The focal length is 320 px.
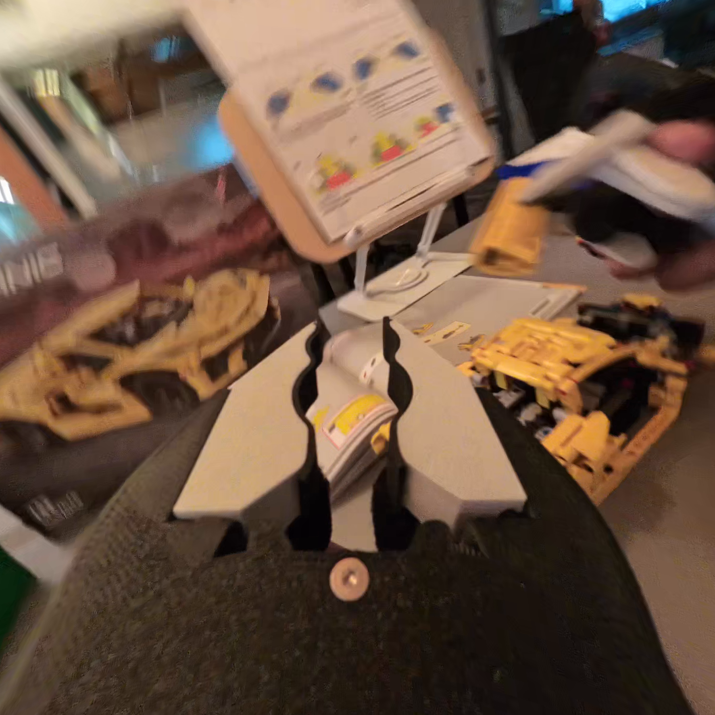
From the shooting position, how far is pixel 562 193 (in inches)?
6.27

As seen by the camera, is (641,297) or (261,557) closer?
(261,557)

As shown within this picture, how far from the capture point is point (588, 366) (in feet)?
0.61

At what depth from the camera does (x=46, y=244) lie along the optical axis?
294 millimetres

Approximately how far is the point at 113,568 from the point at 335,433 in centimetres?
22.4

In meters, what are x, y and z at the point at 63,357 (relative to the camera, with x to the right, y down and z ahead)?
(-0.282, 0.000, 0.312)

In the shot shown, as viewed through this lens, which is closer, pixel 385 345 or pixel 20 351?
pixel 385 345

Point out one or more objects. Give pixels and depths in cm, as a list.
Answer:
- grey table [683,469]: 18.8 cm
- yellow lego car [557,385]: 18.6 cm

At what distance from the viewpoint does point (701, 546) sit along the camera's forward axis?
0.16 meters

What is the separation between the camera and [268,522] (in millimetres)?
65

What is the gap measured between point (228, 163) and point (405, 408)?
0.39m

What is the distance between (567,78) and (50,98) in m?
4.15

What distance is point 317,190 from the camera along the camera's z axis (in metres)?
0.41

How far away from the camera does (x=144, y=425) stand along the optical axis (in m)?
0.36

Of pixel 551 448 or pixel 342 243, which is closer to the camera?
pixel 551 448

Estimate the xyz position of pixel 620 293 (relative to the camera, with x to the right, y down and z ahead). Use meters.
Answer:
(0.271, -0.067, 0.333)

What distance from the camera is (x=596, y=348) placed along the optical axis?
0.640 feet

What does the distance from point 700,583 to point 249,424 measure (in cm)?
21.5
